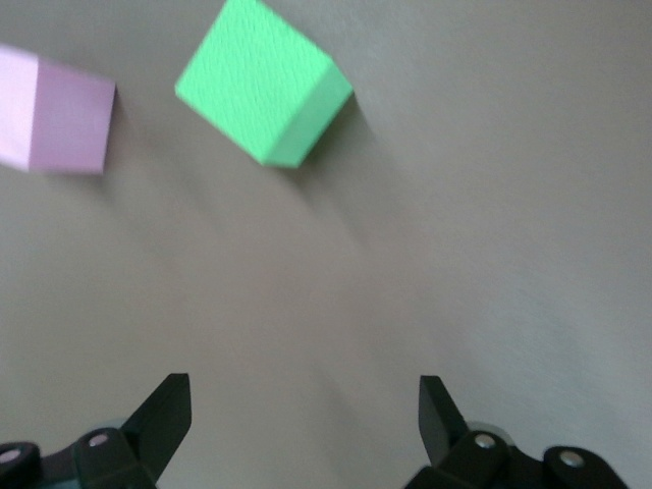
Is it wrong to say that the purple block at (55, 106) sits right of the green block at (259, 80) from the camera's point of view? Yes
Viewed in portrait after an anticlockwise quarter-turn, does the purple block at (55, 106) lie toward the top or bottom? Bottom
